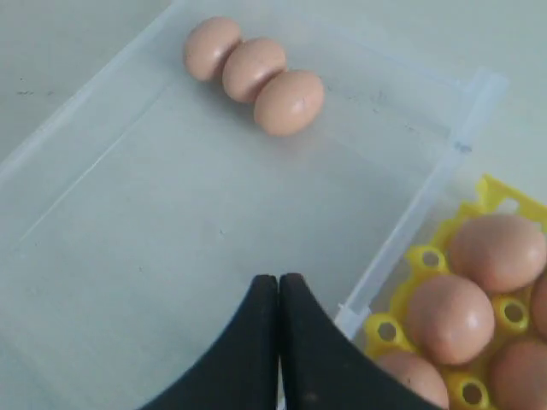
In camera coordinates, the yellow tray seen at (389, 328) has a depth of 9 inches.
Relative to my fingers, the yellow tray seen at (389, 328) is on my right.
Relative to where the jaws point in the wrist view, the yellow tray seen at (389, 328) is 3 inches down.
